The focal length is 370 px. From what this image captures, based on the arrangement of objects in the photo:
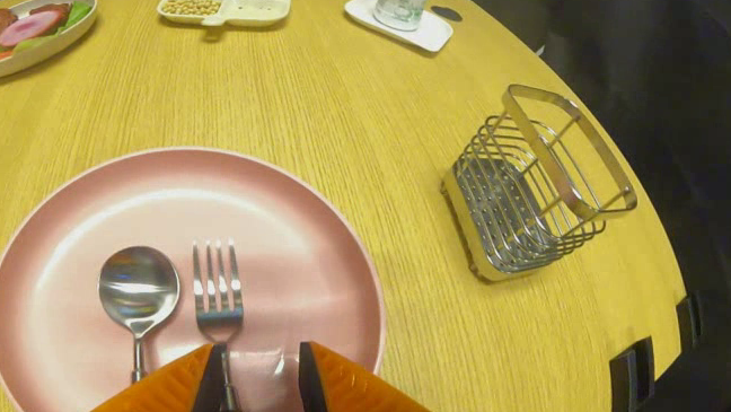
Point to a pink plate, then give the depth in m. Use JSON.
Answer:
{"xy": [258, 202], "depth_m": 0.209}

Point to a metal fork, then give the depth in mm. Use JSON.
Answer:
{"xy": [218, 292], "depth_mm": 171}

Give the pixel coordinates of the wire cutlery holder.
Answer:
(534, 182)

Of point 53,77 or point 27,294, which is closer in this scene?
point 27,294

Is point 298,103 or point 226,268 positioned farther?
point 298,103

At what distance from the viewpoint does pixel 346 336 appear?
0.570 ft

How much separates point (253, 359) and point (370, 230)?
0.115 m

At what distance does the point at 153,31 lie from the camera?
308 millimetres

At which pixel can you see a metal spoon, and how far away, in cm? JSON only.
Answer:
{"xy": [138, 289], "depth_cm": 15.2}

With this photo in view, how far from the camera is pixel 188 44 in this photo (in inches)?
12.05

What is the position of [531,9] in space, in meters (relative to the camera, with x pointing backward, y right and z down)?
(-0.696, 0.436, -0.510)

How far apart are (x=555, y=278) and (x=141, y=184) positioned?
0.301 m

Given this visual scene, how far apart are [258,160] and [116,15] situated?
34.6cm

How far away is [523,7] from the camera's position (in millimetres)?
689

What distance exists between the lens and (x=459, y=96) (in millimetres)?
374

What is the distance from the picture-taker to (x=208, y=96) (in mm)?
266

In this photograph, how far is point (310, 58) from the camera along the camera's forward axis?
0.341 meters

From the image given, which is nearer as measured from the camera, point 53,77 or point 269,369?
point 269,369

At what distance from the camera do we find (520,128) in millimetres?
200

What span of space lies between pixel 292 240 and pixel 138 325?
0.098 m

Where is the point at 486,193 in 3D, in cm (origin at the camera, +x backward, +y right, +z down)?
(-24.8, 8.5, -1.0)
